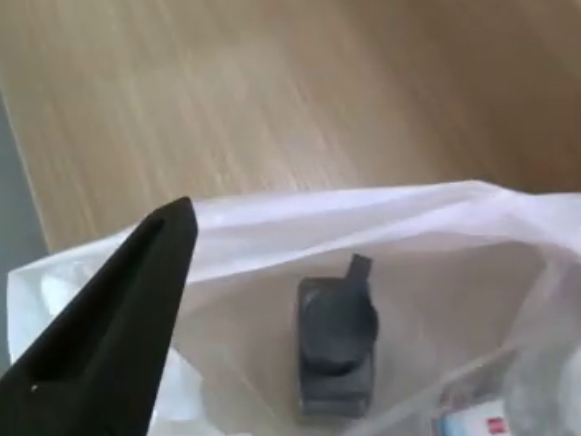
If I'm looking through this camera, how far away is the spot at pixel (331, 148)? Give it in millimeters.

380 mm.

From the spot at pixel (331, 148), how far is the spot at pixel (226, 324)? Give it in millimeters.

141 mm.

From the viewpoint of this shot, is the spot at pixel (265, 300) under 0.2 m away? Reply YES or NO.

NO.

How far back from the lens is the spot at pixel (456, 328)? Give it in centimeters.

33.0 cm.

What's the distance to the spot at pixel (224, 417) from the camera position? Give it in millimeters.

315 mm.

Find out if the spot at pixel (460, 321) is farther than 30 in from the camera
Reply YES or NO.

NO.

